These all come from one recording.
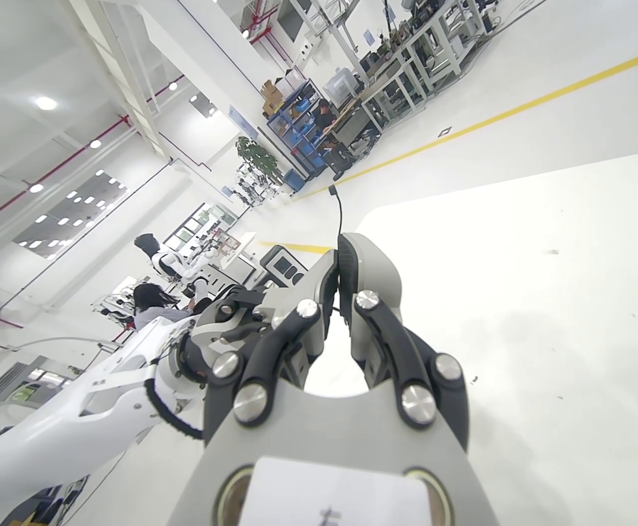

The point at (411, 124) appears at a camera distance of 3.22 m.
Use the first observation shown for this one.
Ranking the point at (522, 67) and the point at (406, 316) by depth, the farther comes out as the point at (522, 67).
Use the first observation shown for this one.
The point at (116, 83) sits 4.77 m from the camera.
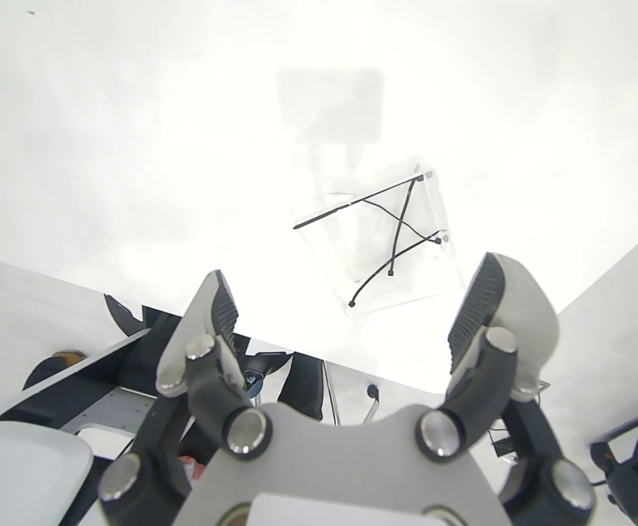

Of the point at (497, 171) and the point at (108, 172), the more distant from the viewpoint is the point at (108, 172).
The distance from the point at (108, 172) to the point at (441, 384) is 0.39 m.
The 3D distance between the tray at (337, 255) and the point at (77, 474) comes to 0.42 m.
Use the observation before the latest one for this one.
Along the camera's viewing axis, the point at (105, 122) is 5.48 m out.
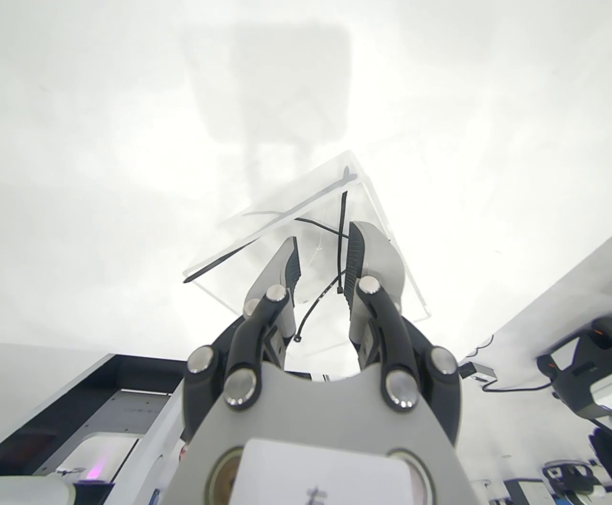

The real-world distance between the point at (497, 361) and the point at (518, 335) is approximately 0.32 m.
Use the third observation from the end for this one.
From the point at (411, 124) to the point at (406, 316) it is 3.52 m.
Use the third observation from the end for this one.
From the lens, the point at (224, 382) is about 0.06 m away.
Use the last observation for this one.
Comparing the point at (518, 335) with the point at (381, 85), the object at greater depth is the point at (518, 335).
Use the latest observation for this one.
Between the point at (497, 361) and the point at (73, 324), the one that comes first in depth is the point at (73, 324).
